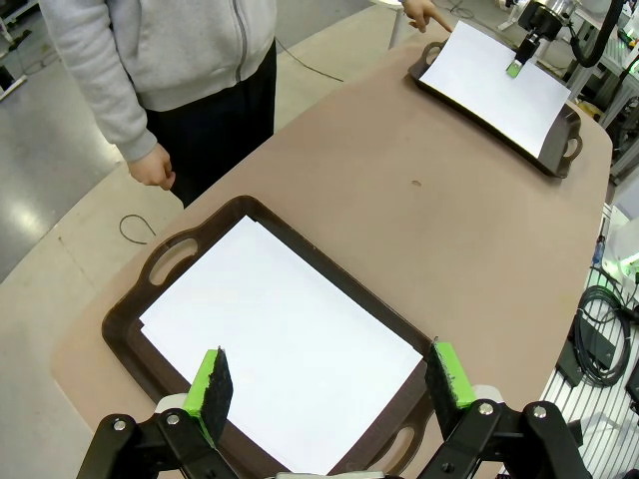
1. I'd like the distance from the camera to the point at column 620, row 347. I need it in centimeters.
59.9
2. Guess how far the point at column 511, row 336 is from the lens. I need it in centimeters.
46.5
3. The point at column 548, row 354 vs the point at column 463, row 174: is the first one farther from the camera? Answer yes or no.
No
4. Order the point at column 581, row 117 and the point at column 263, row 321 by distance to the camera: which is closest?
point at column 263, row 321
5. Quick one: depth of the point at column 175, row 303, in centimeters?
45.1
